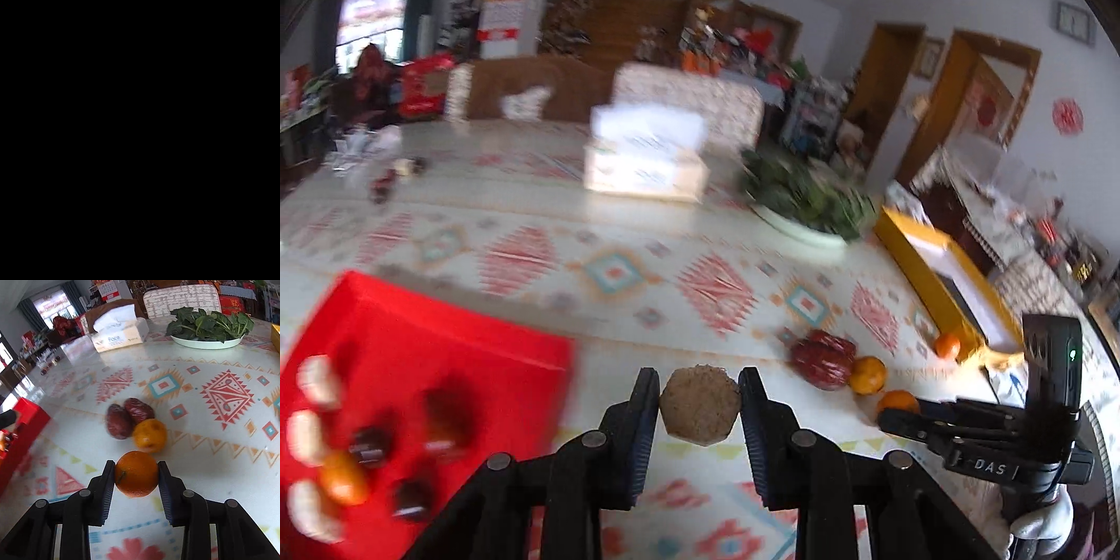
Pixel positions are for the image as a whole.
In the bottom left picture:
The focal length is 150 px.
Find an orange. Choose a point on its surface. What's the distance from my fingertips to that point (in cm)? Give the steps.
Where the fingertips would meet: pixel (135, 466), depth ≈ 12.9 cm
Orange: pixel (136, 473), depth ≈ 10.0 cm
Ahead = object depth − fingertip depth = 10.0 − 12.9 = -2.9 cm
Right of the fingertips ≈ 0.0 cm
Down from the fingertips ≈ -0.4 cm
Total distance = √(ahead² + right² + down²) = √((-2.9)² + 0.0² + (-0.4)²) = 2.9 cm
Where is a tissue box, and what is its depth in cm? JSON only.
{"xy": [118, 335], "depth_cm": 32.5}
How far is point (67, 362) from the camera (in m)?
0.468
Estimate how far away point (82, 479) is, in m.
0.158
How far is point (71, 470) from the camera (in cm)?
17.2
